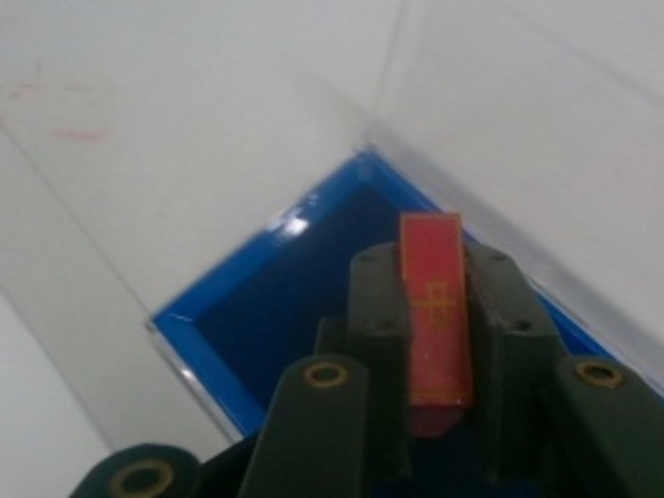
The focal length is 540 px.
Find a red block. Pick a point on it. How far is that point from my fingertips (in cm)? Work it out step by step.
Where the fingertips would meet: at (422, 289), depth ~ 11.2 cm
Red block: at (428, 237), depth ~ 9.8 cm
Forward = object depth - fingertip depth = 9.8 - 11.2 = -1.4 cm
Right of the fingertips ~ 0.0 cm
Down from the fingertips ~ -1.0 cm
Total distance = sqrt(forward**2 + right**2 + down**2) = sqrt((-1.4)**2 + 0.0**2 + (-1.0)**2) = 1.7 cm
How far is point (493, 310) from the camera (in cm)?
8.1
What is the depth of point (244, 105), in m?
0.203
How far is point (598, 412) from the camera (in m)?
0.063
